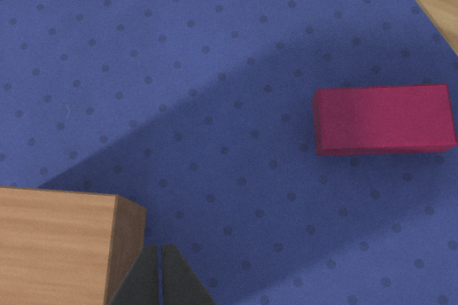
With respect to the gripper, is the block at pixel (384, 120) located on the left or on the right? right
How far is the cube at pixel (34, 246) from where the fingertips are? 1.5 inches
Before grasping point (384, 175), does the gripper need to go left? no
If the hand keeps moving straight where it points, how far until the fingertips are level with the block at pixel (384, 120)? 1.9 inches
